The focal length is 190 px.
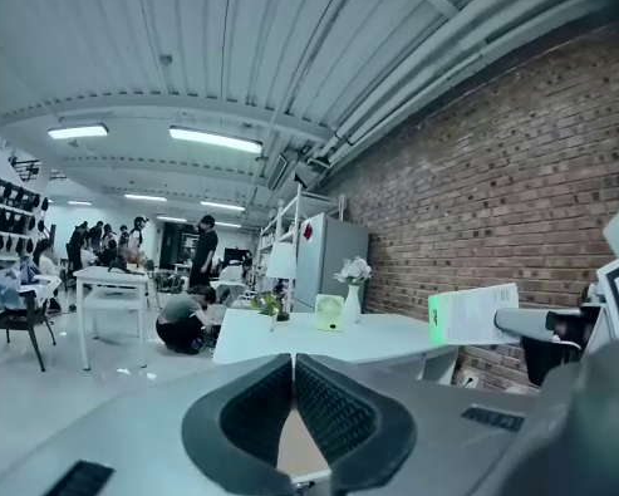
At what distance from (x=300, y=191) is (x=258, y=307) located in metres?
1.68

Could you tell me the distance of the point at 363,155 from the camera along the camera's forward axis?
84.41 inches

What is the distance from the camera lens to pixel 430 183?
1326 mm

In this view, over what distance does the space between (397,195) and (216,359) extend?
1774 millimetres

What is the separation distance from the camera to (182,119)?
79.04 inches

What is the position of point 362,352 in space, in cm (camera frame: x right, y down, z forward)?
(18.6, 35.4, 59.2)

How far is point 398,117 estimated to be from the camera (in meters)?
1.58

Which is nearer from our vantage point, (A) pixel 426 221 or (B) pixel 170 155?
(A) pixel 426 221

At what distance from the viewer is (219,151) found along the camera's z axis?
2.83m

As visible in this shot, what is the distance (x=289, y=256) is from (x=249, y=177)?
3320 millimetres

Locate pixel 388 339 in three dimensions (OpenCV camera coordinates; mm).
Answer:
(349, 392, 749)

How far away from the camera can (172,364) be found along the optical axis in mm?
1257

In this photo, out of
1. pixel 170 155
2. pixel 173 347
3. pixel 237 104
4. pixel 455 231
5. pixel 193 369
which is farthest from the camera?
pixel 170 155

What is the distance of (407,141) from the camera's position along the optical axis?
1539mm

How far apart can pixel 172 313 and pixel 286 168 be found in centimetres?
256.3

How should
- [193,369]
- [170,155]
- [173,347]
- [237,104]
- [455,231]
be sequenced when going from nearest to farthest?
[455,231], [193,369], [173,347], [237,104], [170,155]

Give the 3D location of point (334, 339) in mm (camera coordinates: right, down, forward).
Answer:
(103, 359, 699)

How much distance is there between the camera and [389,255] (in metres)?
1.65

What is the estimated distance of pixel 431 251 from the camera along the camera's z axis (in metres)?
1.28

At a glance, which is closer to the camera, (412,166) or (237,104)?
(412,166)

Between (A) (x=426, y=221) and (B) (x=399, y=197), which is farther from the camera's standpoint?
(B) (x=399, y=197)

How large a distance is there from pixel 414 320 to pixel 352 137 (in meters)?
1.85

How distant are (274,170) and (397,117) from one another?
2.03 m
